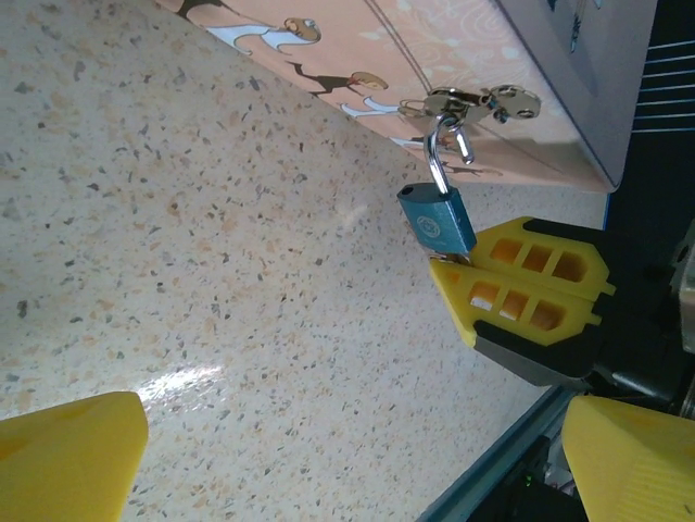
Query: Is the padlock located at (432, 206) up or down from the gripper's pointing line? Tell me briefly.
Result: Go up.
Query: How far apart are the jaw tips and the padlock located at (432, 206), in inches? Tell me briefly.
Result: approx 3.1 in
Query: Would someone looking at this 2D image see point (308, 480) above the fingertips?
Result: No.
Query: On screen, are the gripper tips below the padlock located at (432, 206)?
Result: Yes.
